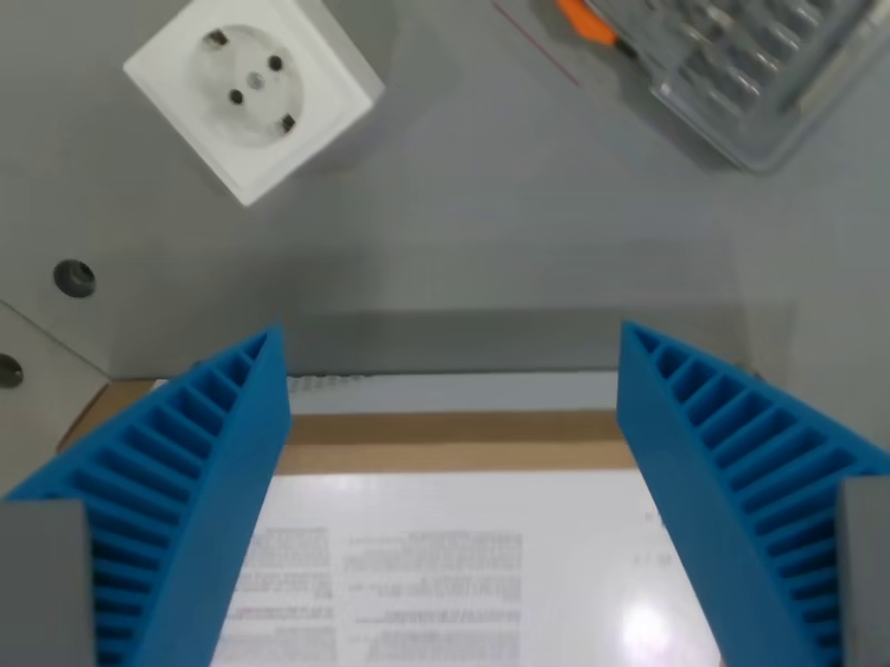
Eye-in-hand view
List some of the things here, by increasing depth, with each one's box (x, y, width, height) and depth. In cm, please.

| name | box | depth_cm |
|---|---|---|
| white power socket | [124, 0, 260, 206] | 30.4 |
| clear plastic case | [587, 0, 303, 172] | 31.4 |
| white printed paper | [213, 471, 506, 196] | 35.4 |

